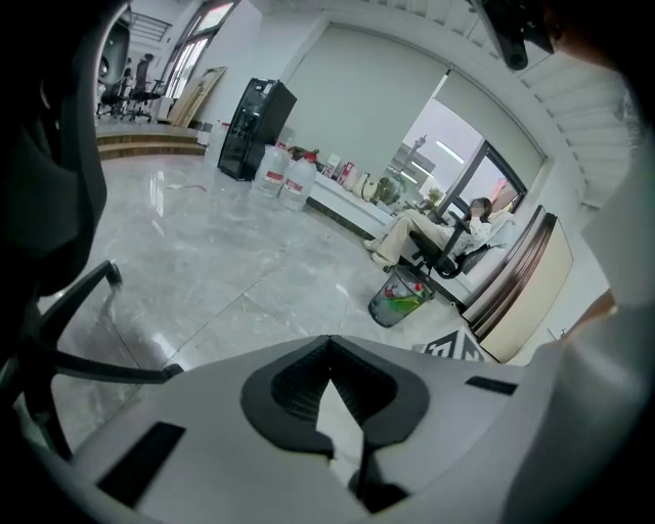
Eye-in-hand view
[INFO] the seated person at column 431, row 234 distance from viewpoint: 121 cm.
